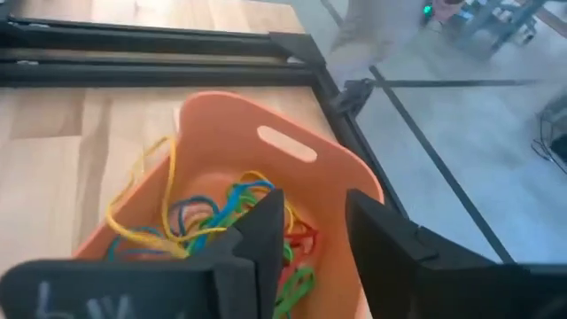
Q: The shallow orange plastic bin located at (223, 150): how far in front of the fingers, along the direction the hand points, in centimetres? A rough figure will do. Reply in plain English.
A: Depth-wise, along the approach, the shallow orange plastic bin located at (223, 150) lies in front of the fingers by 12 cm.
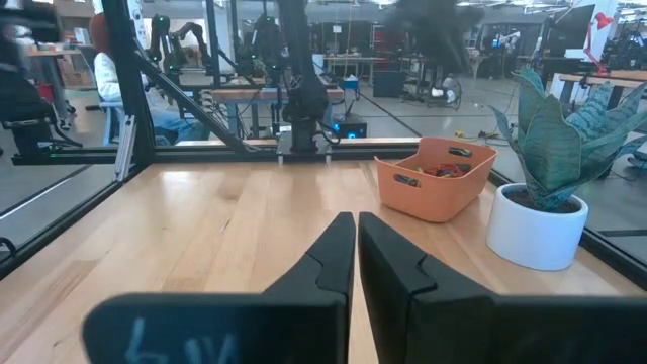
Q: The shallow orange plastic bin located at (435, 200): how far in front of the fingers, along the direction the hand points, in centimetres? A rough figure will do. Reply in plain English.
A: Depth-wise, along the approach, the shallow orange plastic bin located at (435, 200) lies in front of the fingers by 33 cm.
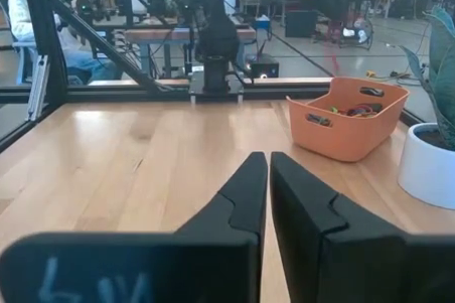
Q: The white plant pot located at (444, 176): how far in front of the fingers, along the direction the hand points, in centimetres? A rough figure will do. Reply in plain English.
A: Depth-wise, along the approach, the white plant pot located at (444, 176) lies in front of the fingers by 23 cm.
